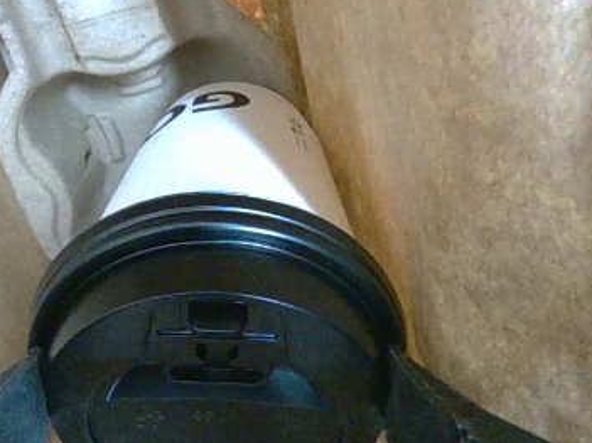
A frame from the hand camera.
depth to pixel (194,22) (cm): 24.8
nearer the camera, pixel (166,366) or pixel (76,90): pixel (166,366)
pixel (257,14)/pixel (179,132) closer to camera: pixel (179,132)
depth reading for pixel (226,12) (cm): 24.7
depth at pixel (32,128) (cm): 25.1
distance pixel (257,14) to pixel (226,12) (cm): 1.2
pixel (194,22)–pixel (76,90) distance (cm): 5.2
